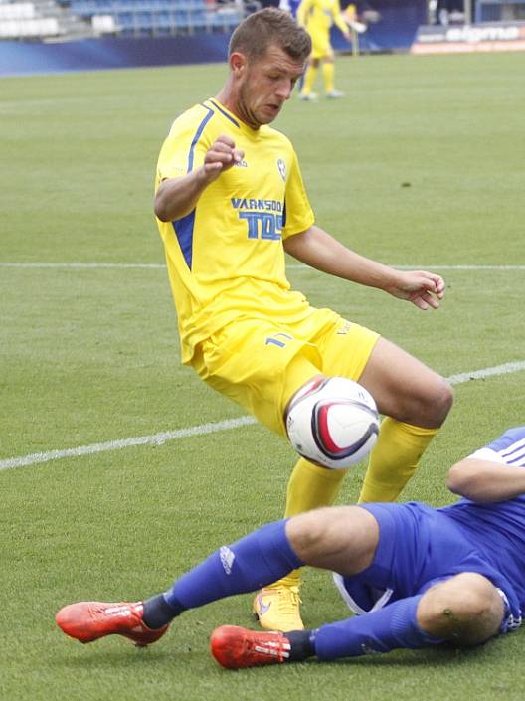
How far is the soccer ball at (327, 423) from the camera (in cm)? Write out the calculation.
Endpoints: (285, 423), (380, 423)
True span ≈ 28.2 cm
Span in the image = 380 - 285 = 95 px
Focal length ≈ 2900 px
Depth = focal length * true span / span in the image = 2900 * 28.2 / 95 = 860.8 cm
